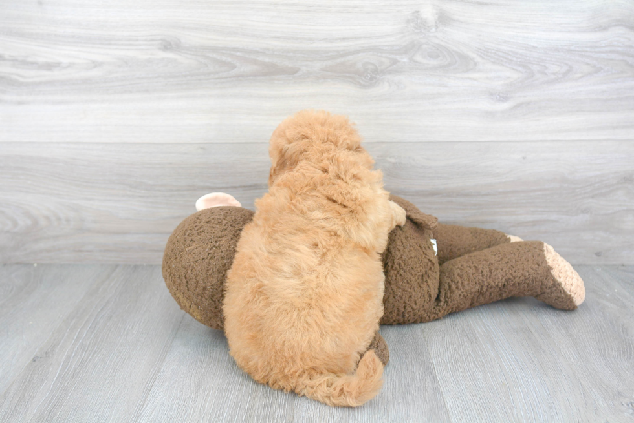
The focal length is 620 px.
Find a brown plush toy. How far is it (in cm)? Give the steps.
Pixel: (405, 267)
Endpoints: (165, 254), (579, 277)
Span in pixels = √((579 - 165)² + (277 - 254)²) = 415 px
Actual span ≈ 48.0 cm
Distance from the camera = focal length × actual span / span in pixels = 620 × 48.0 / 415 = 71.7 cm
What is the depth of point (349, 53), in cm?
79.2
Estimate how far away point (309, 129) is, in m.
0.62
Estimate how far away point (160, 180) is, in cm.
85.1
